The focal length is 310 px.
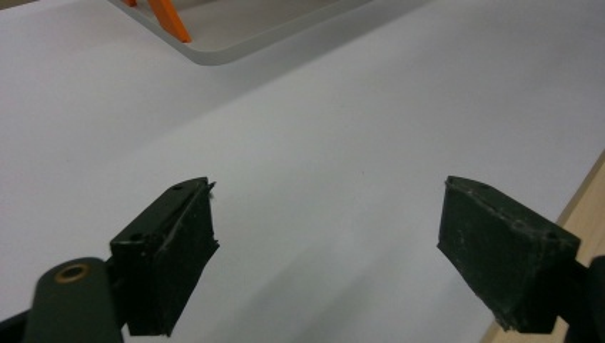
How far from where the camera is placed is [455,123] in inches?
7.86

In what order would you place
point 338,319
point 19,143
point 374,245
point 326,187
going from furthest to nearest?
1. point 19,143
2. point 326,187
3. point 374,245
4. point 338,319

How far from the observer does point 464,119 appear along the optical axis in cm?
20.2

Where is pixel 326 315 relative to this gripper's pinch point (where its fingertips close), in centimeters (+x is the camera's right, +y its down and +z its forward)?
(0.0, 5.0, 1.0)

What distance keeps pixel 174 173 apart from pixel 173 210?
106 mm

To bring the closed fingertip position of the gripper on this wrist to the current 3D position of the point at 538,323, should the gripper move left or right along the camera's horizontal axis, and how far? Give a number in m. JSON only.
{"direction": "right", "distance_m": 0.042}

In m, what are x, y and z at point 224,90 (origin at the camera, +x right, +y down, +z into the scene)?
(-0.057, -0.059, 0.226)

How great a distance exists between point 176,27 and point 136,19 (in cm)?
9.6

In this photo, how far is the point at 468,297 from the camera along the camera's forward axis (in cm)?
12.7

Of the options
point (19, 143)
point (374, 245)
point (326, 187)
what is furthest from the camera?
point (19, 143)

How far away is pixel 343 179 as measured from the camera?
0.558ft

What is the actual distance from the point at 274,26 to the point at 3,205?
23.0cm

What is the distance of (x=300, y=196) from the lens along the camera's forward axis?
16.3 centimetres

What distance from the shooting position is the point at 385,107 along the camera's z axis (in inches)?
8.29

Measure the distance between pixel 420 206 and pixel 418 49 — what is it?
0.167m

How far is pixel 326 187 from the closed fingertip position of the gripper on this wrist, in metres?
0.053

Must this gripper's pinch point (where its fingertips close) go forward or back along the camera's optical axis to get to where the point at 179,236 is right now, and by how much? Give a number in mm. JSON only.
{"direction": "back", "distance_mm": 39}

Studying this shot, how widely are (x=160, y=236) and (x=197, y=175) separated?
109 millimetres

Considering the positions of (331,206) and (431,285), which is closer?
(431,285)

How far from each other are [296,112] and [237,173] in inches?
2.47

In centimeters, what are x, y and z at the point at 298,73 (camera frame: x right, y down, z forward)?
(-0.3, -7.6, 24.0)

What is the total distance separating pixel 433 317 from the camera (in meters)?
0.122

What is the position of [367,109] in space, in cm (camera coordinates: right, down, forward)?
(4.4, -4.2, 21.0)

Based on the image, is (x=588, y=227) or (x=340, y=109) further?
(x=340, y=109)

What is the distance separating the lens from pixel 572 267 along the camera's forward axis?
63 mm

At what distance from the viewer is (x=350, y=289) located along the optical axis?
0.130 m

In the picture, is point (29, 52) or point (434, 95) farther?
point (29, 52)
